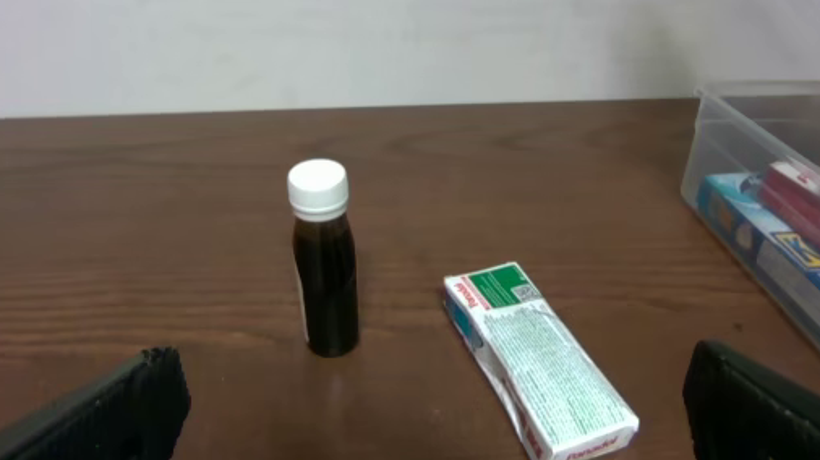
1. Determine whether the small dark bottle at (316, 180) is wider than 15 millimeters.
Yes.
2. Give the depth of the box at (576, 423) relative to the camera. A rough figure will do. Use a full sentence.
Along the camera's viewing axis, the box at (576, 423) is 241 millimeters out.
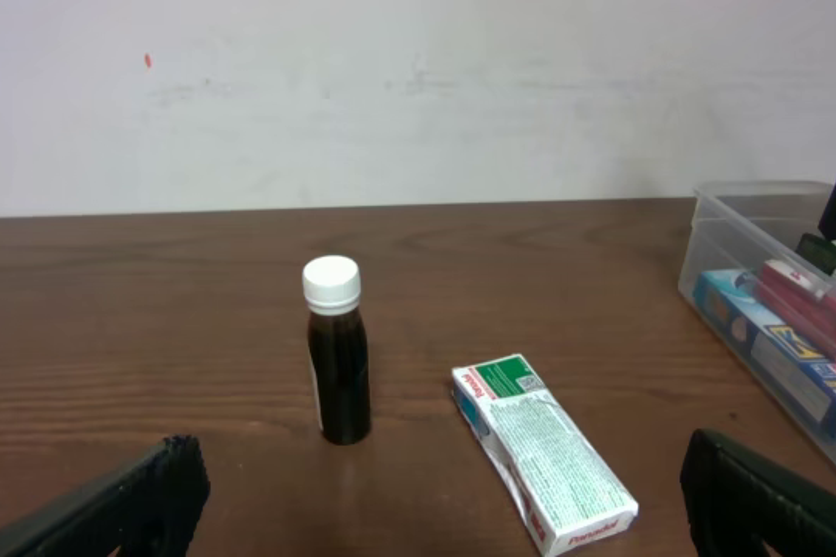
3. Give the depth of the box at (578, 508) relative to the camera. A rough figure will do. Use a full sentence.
Along the camera's viewing axis, the box at (578, 508) is 241 millimeters out.
